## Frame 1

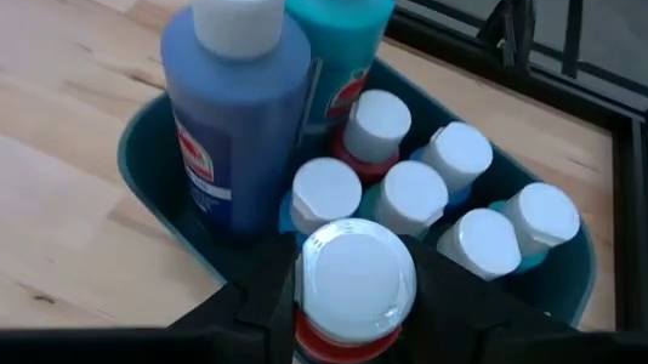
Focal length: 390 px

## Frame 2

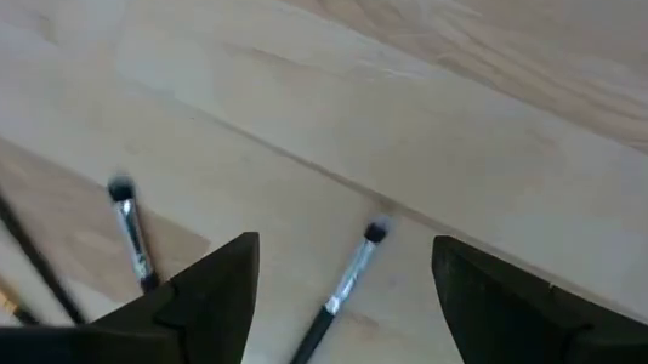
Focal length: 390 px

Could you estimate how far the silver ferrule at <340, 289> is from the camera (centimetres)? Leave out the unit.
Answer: 14.1
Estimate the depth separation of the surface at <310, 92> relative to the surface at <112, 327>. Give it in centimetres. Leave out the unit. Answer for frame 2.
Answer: 7.1
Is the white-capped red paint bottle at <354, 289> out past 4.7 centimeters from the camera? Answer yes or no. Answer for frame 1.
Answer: yes
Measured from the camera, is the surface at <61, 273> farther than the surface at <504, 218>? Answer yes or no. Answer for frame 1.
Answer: yes
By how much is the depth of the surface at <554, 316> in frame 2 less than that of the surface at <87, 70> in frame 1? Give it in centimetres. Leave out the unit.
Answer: 21.4
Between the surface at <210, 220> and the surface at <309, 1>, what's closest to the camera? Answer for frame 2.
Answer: surface at <309, 1>
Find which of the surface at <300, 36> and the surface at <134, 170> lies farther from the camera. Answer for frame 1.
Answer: surface at <134, 170>
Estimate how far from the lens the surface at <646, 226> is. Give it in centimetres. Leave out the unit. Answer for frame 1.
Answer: 28.5
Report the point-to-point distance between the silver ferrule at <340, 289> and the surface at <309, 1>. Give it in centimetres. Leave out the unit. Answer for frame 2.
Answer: 9.7
